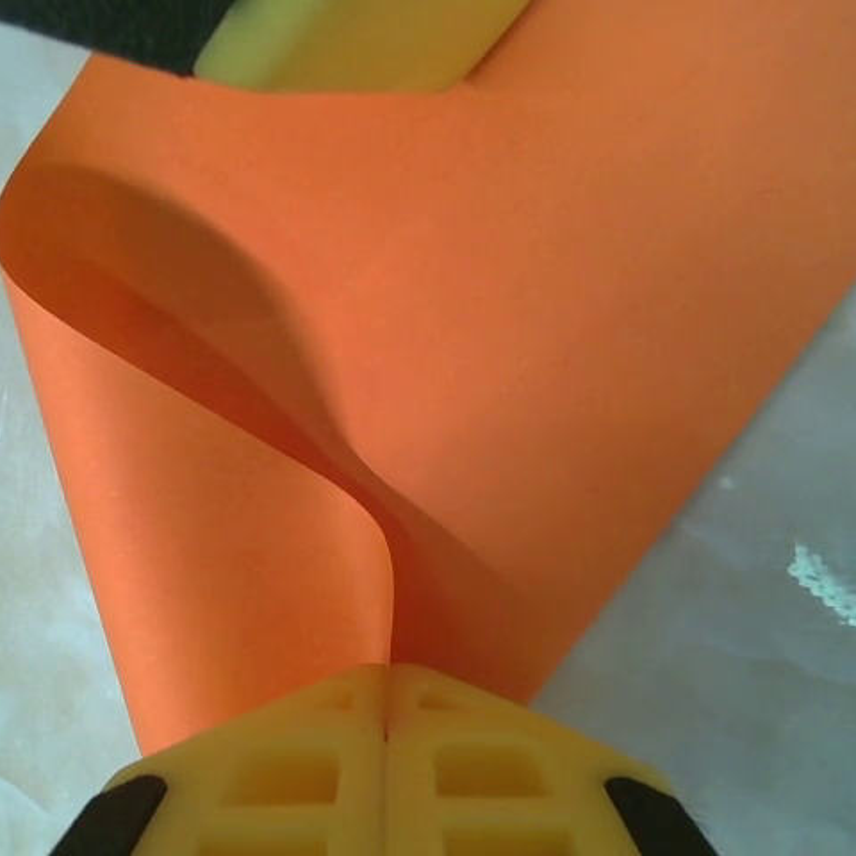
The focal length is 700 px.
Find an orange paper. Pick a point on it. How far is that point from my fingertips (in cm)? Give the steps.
Where the fingertips would meet: pixel (390, 700), depth ≈ 9.3 cm
Orange paper: pixel (391, 364), depth ≈ 9.1 cm
Forward = object depth - fingertip depth = 9.1 - 9.3 = -0.2 cm
Right of the fingertips ≈ 0.0 cm
Down from the fingertips ≈ -4.4 cm
Straight-line distance = sqrt(forward^2 + right^2 + down^2) = sqrt((-0.2)^2 + 0.0^2 + (-4.4)^2) = 4.4 cm
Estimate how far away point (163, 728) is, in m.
0.104
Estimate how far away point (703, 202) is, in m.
0.079
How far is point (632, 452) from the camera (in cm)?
8.6
